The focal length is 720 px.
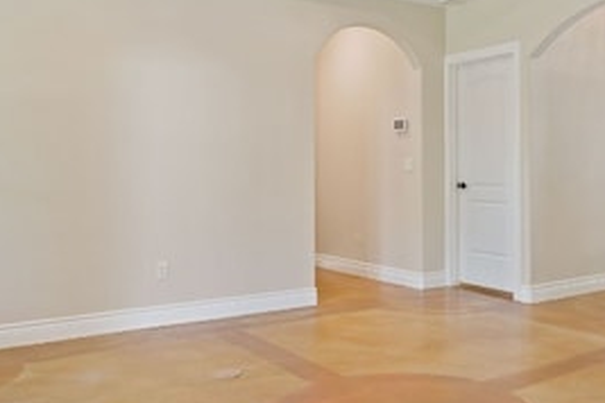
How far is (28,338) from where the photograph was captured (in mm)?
4949

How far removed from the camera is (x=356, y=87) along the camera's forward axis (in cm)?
741

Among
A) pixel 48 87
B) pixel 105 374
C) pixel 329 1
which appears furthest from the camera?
pixel 329 1

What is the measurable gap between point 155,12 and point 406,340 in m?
2.87

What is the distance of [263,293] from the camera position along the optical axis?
5749mm

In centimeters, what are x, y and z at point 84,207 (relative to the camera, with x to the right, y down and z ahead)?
(-140, 3, 509)

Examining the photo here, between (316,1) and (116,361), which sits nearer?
(116,361)

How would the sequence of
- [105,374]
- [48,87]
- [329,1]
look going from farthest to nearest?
[329,1], [48,87], [105,374]

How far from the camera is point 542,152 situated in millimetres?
5848

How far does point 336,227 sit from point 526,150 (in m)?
2.65

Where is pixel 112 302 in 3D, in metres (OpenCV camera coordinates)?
(-1.25, 0.67, 5.20)

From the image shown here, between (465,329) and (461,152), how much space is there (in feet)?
7.06

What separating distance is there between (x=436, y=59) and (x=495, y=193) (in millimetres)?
1362

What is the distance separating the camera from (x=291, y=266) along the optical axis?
19.2 feet

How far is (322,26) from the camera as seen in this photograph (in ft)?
19.2

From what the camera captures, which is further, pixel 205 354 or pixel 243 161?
pixel 243 161

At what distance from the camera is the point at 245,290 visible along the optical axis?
18.6 ft

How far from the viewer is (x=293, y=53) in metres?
5.76

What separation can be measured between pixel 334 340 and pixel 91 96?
229 centimetres

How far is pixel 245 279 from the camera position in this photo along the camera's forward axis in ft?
18.6

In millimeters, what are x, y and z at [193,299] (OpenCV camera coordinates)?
(-753, 709, 5481)

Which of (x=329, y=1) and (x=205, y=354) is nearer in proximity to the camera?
(x=205, y=354)

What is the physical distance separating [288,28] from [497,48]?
1.77 m
